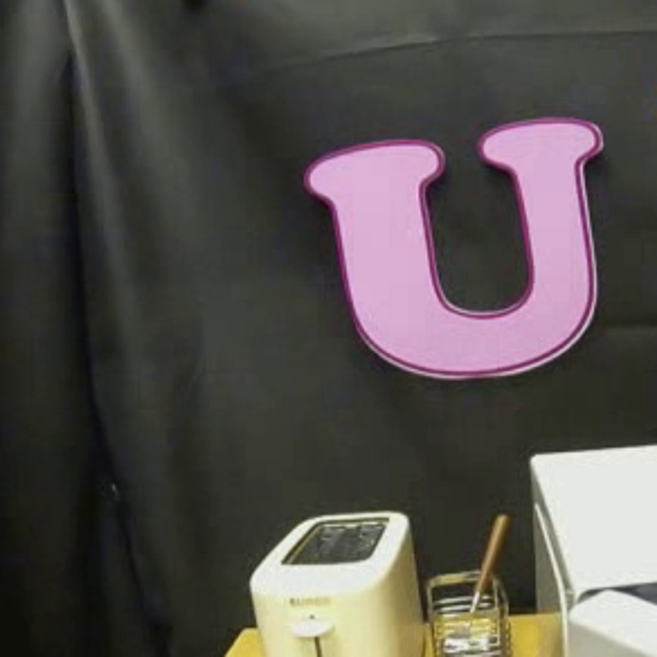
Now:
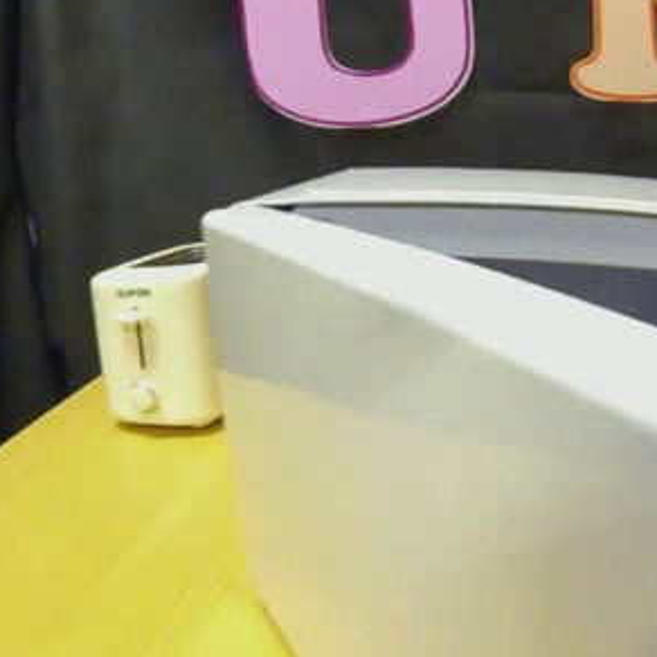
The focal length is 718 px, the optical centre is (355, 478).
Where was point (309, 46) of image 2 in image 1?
[418, 282]
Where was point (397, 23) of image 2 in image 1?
[513, 254]
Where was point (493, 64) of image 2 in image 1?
[614, 296]
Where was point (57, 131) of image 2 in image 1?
[138, 375]
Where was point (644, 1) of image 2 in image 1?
out of view
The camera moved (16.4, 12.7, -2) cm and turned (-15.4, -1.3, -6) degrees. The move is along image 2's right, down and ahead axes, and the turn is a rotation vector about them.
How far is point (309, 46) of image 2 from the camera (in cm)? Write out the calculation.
Same point in image 1: (418, 282)
Lens distortion: too large to triangulate
Depth by eye ~ 63.7 cm
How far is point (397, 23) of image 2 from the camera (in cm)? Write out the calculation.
Same point in image 1: (513, 254)
Lens distortion: too large to triangulate
Depth by eye ~ 60.4 cm
